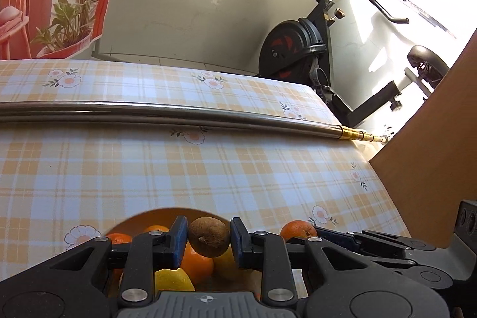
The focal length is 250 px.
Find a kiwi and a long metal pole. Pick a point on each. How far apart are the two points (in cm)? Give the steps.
Kiwi: pixel (208, 236), depth: about 12.9 cm
Long metal pole: pixel (26, 110), depth: about 25.6 cm
Offset across the image: about 26.1 cm
Depth offset = 25.6 - 12.9 = 12.7 cm
Straight-line distance = sqrt(offset across the image^2 + depth offset^2) = sqrt(26.1^2 + 12.7^2) = 29.0 cm
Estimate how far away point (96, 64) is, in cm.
40.2
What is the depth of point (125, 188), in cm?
26.8
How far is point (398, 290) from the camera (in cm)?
5.0
